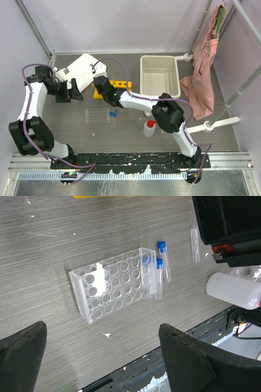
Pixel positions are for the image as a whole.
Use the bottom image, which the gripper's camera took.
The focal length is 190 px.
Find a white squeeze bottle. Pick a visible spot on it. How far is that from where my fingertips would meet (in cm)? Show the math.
Where the fingertips would meet: at (102, 325), depth ~ 14.9 cm
White squeeze bottle: at (239, 290), depth ~ 39.4 cm
Forward = object depth - fingertip depth = 39.4 - 14.9 = 24.5 cm
Right of the fingertips ~ 28.5 cm
Down from the fingertips ~ -4.3 cm
Total distance = sqrt(forward**2 + right**2 + down**2) = sqrt(24.5**2 + 28.5**2 + (-4.3)**2) = 37.8 cm
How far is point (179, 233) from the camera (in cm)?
34.9
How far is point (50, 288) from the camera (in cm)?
26.6
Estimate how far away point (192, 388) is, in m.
0.092
